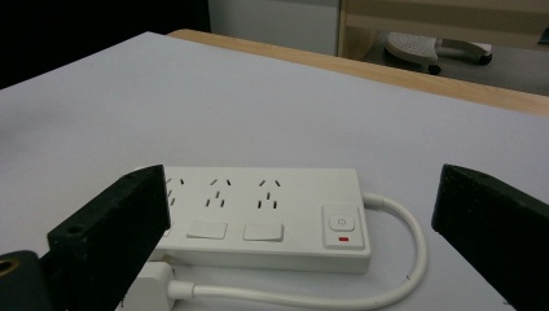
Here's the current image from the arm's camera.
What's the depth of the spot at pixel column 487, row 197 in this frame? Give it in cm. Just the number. 7.5
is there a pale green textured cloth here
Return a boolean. false
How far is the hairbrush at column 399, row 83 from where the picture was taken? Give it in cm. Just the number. hairbrush not found
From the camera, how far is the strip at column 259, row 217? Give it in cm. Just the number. 22.0
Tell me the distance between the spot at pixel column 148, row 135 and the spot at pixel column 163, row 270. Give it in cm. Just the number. 21.2
